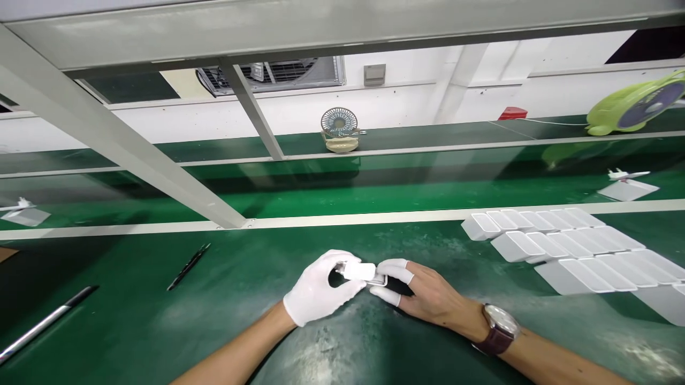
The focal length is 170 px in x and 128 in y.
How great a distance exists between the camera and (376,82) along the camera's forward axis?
5.573 feet

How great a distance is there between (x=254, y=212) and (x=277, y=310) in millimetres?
336

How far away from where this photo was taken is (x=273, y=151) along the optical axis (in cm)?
71.0

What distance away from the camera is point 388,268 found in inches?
10.27

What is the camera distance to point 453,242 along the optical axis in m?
0.370

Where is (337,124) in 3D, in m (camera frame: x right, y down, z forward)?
(-0.032, -0.379, 0.686)

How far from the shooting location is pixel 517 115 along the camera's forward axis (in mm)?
1942

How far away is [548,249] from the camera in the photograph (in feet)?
0.974

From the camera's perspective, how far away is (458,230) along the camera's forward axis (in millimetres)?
398

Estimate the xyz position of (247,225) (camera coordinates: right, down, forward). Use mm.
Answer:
(-266, 114, 452)

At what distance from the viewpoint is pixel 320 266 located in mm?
265

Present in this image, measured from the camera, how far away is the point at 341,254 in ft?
0.933

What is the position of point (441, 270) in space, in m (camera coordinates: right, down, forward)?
(0.188, 0.198, 0.326)

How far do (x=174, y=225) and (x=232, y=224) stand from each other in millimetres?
190
